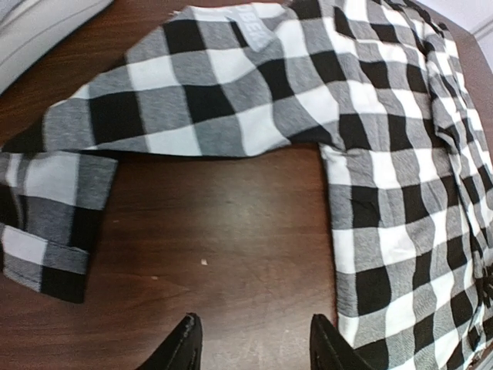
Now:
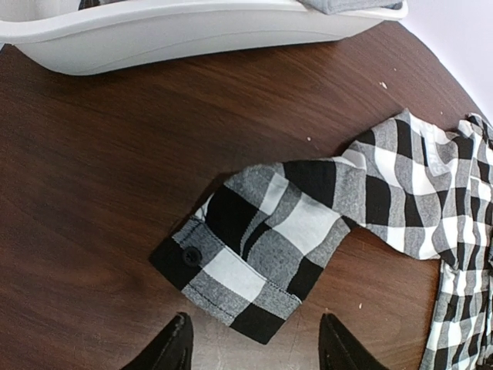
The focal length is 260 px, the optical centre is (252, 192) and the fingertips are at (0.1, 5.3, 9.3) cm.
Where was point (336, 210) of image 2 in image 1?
[51, 150]
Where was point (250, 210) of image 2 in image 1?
[7, 189]
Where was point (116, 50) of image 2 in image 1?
out of view
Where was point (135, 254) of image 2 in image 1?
out of view
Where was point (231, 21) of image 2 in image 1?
out of view
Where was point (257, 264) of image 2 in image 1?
[36, 230]
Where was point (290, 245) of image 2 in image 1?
[54, 202]
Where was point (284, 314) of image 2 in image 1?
[75, 267]
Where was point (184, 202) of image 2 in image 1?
out of view
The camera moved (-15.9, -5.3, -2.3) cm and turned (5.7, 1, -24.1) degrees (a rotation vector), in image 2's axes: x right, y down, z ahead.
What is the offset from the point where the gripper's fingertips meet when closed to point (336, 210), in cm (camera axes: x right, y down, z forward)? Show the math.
Match in image 1: (51, 150)
Lens distortion: too large to triangulate
Depth ≈ 16.2 cm
Right of the camera ≈ 5.4 cm
Down from the camera ≈ 1.2 cm
Offset = (right, down, depth) − fingertips = (5.4, 1.2, 16.2) − (0.1, 5.3, 9.3) = (5.3, -4.1, 6.9) cm
Between the fingers? no
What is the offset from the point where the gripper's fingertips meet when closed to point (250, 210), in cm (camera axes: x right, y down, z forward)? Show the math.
Match in image 1: (7, 189)
Lens distortion: too large to triangulate
Depth ≈ 16.0 cm
Right of the camera = (x − centre x) × depth ÷ focal length = (250 − 252) × 16.0 ÷ 260 = -0.1 cm
Down from the camera = (y − centre y) × depth ÷ focal length = (210 − 192) × 16.0 ÷ 260 = 1.1 cm
Offset = (right, down, depth) − fingertips = (-0.1, 1.1, 16.0) − (0.1, 5.3, 9.3) = (-0.2, -4.2, 6.7) cm
Between the fingers? no
